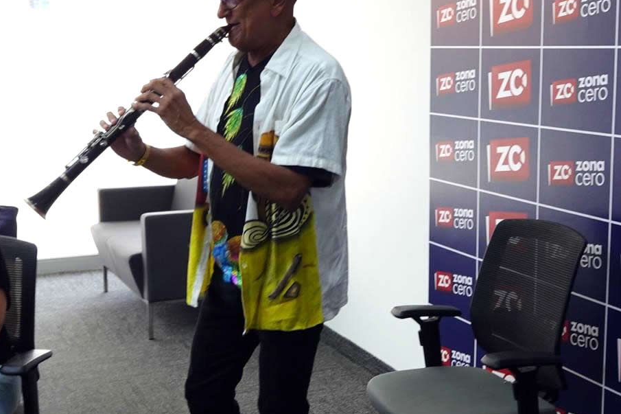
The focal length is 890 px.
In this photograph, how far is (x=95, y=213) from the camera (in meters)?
6.29

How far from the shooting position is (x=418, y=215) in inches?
147

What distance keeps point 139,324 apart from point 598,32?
10.7 feet

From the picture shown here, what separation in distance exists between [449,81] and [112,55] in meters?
3.39

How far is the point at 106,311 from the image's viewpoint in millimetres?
5320

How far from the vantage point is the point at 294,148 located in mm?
2141

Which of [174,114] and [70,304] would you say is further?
[70,304]

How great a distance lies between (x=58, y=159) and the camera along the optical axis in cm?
609

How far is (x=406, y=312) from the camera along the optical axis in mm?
2870

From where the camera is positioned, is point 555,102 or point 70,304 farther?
point 70,304

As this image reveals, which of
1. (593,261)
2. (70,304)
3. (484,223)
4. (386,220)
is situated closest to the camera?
(593,261)

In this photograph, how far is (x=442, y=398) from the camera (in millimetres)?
2544

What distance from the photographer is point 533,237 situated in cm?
273

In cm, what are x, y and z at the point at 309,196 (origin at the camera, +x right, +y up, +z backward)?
(0, 3, -227)

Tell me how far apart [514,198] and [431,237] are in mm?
599

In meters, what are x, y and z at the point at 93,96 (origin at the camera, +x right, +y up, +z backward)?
(-1.48, 0.76, -6.14)

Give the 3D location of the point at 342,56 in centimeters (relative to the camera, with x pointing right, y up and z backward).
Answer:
(16, 75, -442)

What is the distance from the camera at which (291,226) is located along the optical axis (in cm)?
224

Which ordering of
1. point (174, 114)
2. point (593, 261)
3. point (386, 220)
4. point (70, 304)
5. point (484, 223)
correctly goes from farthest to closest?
1. point (70, 304)
2. point (386, 220)
3. point (484, 223)
4. point (593, 261)
5. point (174, 114)

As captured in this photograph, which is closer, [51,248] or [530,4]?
[530,4]

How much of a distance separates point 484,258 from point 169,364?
6.56 feet

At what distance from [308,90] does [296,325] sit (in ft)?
1.93

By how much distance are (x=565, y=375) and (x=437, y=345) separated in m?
0.44
